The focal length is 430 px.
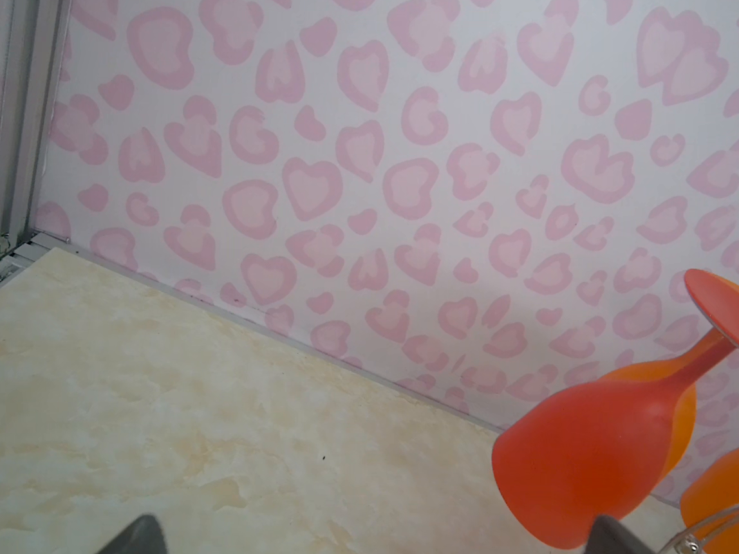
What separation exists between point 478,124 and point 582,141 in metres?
0.129

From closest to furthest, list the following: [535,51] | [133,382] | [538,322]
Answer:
[133,382] < [535,51] < [538,322]

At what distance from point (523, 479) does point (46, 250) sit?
0.554m

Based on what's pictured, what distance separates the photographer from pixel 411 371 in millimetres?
652

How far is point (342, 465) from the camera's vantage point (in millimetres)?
463

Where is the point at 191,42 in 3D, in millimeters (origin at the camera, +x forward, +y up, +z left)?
(456, 225, 184)

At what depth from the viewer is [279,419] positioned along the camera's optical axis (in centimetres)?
46.9

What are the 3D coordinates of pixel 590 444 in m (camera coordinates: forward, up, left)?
(0.261, -0.097, -0.136)

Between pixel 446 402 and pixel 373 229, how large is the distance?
302 mm

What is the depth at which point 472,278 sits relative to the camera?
589 mm

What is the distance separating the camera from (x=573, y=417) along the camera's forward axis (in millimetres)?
275

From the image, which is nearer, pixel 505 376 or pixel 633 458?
pixel 633 458

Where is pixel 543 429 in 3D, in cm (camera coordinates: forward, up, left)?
(28.6, -9.6, -11.7)

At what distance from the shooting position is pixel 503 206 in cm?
54.9

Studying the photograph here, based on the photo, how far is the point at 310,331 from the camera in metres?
0.613

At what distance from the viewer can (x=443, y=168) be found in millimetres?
525

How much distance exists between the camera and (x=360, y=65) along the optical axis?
0.473 meters

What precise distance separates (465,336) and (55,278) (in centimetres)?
51.1

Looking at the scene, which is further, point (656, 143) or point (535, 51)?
point (656, 143)

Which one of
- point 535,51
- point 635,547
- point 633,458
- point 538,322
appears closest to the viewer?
point 635,547

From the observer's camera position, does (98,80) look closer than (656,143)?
Yes

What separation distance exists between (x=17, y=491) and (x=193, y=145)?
0.350 m

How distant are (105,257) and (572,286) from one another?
62.4 centimetres
